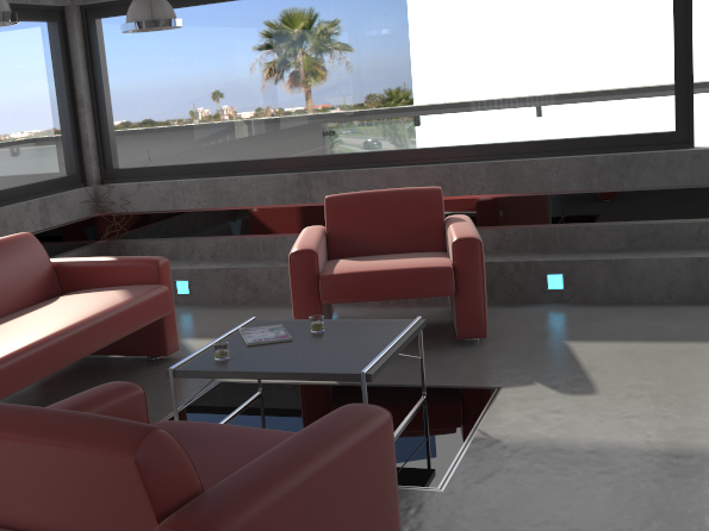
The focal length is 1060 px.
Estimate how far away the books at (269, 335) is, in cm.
537.6
